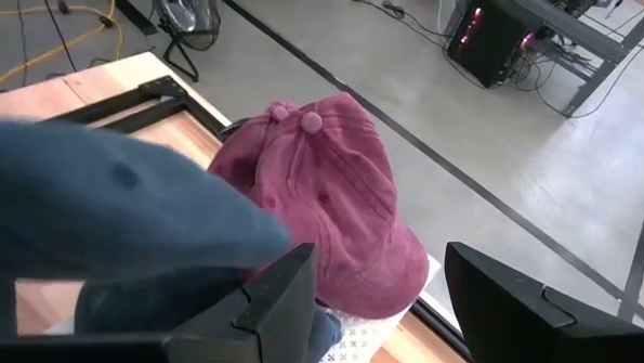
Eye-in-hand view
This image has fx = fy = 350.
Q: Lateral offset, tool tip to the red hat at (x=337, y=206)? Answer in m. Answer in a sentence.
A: To line the gripper up with the red hat at (x=337, y=206), it needs to move 0.025 m to the left.
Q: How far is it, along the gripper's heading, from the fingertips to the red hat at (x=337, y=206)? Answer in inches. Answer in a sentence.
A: Projected onto the approach axis, the distance from the fingertips to the red hat at (x=337, y=206) comes to 7.8 in.
